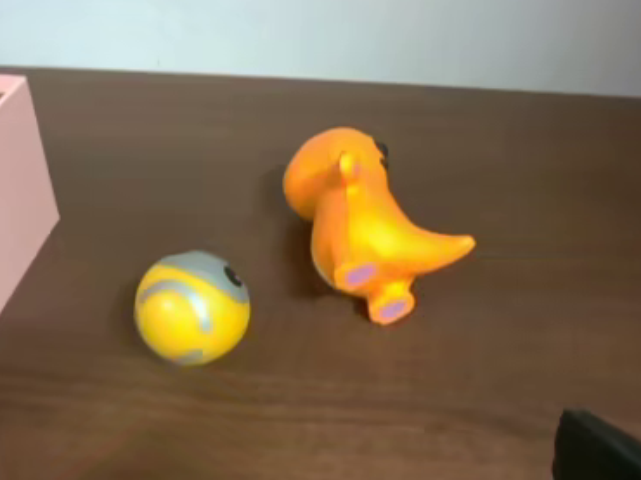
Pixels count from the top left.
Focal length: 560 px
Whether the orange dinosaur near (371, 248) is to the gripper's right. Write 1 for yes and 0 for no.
1
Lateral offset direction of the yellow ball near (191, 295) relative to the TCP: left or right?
Left.
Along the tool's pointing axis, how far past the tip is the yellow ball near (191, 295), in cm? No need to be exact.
Around 17 cm.
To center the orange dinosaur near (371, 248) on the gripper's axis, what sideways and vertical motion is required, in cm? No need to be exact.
Right 6 cm; down 6 cm.
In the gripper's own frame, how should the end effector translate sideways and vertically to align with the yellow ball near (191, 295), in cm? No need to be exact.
Left 3 cm; down 7 cm.
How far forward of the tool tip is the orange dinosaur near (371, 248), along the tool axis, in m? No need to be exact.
Around 0.21 m.
